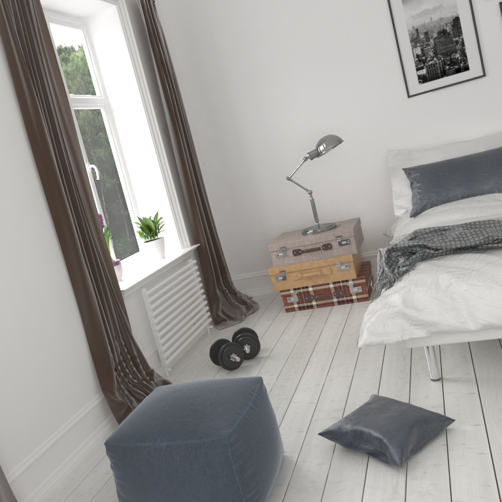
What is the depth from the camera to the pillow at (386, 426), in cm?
236.0
